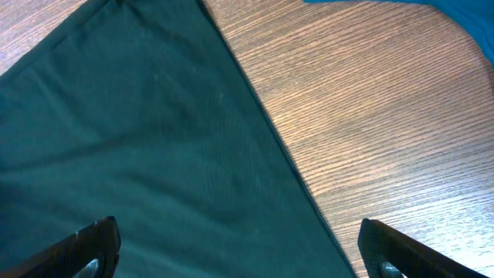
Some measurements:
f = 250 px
| the bright blue garment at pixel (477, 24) lateral displacement from the gripper axis | right 16.8 cm |
| end effector advance needed to reach the bright blue garment | 12.8 cm |
